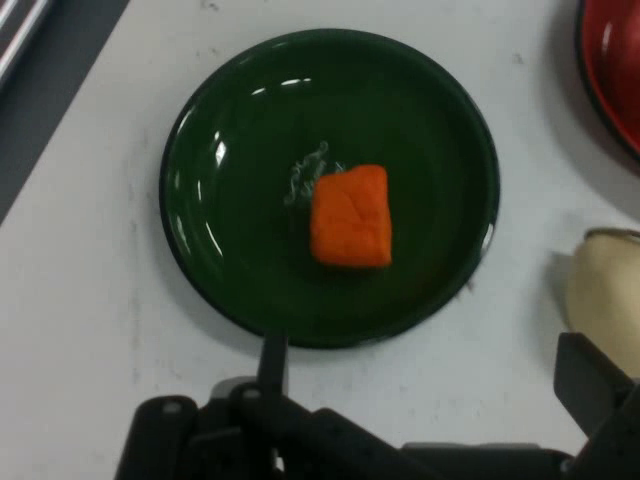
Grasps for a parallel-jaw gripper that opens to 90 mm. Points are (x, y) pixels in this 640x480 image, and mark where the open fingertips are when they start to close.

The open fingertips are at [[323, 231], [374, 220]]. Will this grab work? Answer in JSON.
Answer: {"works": false, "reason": "too_narrow"}

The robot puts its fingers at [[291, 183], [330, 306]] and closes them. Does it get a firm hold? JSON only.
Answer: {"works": false, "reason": "slips"}

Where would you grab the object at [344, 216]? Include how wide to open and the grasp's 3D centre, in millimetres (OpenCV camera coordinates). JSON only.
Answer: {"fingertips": [[296, 222], [406, 221]], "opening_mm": 71, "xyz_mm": [20, -11, 390]}

